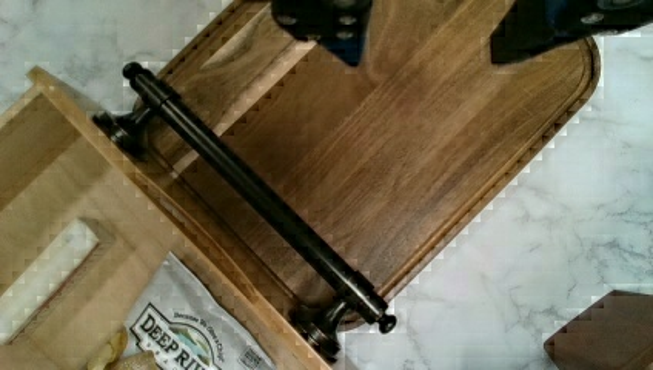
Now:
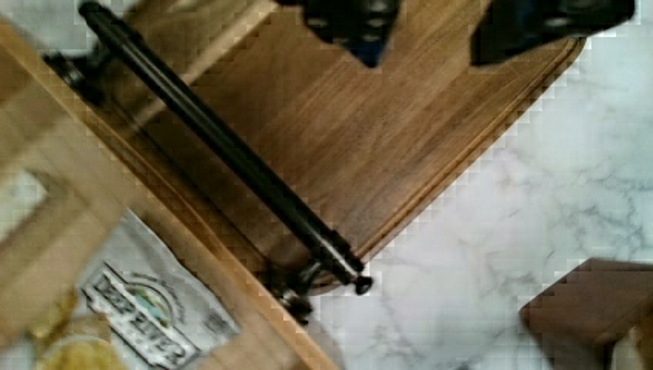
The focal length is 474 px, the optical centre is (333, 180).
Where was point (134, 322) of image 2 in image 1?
[178, 360]
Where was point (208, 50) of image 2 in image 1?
[238, 101]
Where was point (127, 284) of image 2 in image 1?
[170, 324]
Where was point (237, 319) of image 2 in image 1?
[272, 357]
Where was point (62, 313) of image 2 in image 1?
[113, 351]
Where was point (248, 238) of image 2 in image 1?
[279, 276]
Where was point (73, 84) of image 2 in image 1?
[117, 140]
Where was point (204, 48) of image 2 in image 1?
[234, 100]
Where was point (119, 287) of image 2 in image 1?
[163, 327]
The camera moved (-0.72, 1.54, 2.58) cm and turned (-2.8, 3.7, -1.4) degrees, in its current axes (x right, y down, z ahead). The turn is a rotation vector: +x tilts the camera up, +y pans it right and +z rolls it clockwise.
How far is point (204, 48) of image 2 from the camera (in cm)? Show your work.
Same point in image 1: (234, 100)
Lens distortion: small
Corrected for the turn = (234, 100) rotated by (2.8, -3.7, 1.4) degrees = (203, 72)
Shift in y = 72 − 48 = 24 px
Pixels from centre = 72 − 180 = -108 px
Depth = (focal length × move down − pixels from centre × move ahead) ÷ shift = (474 × 1.54 − (-108) × 2.58) ÷ 24 = (729.96 − (-278.64)) ÷ 24 = 1008.6 ÷ 24 = 42.0 cm
